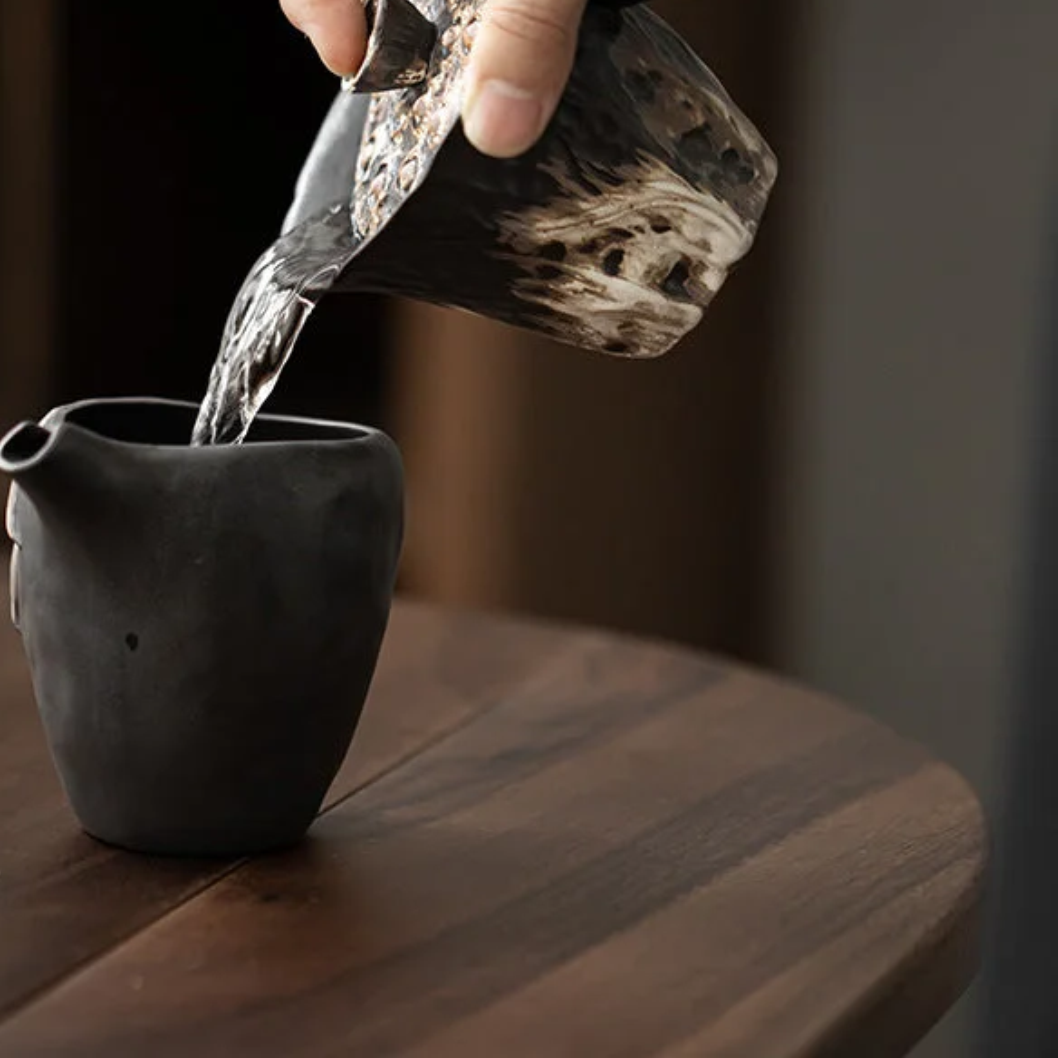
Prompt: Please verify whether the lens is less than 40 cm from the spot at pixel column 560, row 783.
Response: No.

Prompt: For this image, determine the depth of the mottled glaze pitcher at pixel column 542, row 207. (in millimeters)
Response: About 865 mm.

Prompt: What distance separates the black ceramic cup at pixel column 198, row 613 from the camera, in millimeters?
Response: About 862 mm.

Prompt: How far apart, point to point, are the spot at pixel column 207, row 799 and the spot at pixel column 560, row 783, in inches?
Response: About 4 in.

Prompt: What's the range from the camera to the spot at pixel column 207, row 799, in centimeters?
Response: About 87 cm.

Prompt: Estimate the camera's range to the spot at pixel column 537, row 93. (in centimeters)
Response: About 85 cm.

